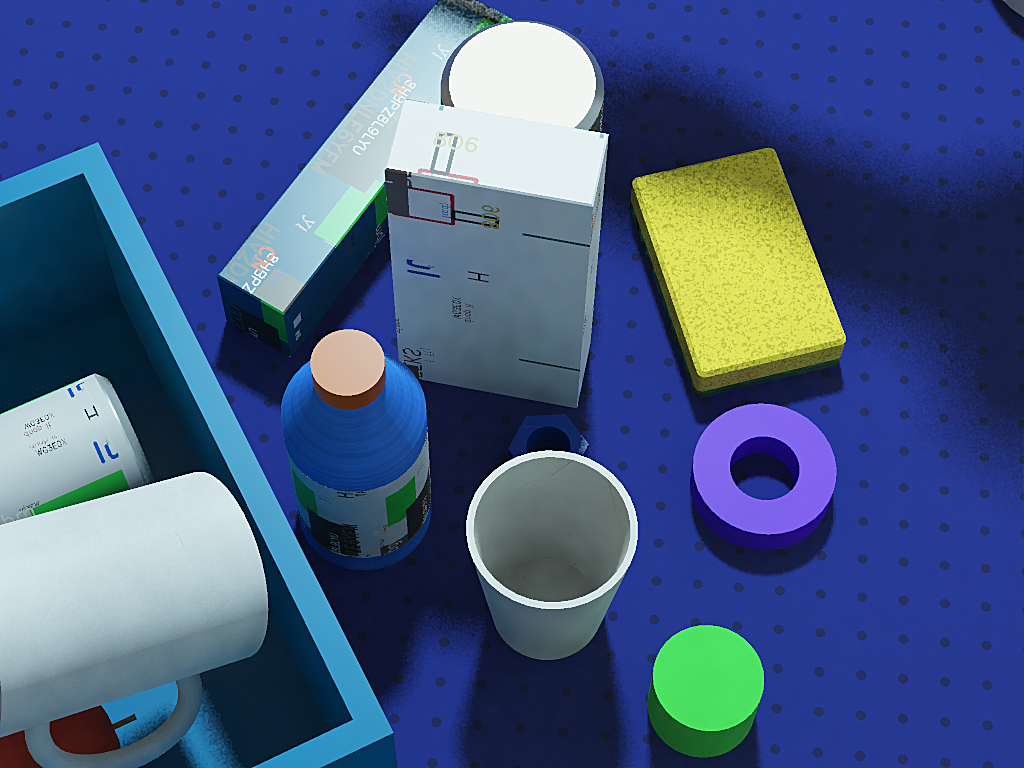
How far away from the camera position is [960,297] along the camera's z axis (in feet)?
3.64

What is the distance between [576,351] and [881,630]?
18.6cm

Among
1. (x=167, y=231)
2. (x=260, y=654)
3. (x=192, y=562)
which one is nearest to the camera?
(x=192, y=562)

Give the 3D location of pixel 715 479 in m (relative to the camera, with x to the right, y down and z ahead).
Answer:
(0.093, 0.043, 1.045)

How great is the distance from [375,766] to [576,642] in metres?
0.13

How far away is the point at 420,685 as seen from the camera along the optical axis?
1020 millimetres

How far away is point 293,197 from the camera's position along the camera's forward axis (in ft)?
3.54

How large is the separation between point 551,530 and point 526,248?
138mm

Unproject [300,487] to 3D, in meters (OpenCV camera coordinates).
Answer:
(-0.091, 0.045, 0.990)

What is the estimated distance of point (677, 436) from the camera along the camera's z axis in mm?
1076

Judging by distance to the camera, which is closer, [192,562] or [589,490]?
[192,562]

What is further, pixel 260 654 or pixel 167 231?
pixel 167 231

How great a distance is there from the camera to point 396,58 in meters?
1.11

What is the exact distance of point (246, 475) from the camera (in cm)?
93.3

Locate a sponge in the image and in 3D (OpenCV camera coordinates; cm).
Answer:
(736, 272), at (10.6, -5.3, 108.7)

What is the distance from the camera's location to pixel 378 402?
93.8cm

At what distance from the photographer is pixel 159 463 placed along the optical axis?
3.489 feet

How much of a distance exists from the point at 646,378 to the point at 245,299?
193 millimetres
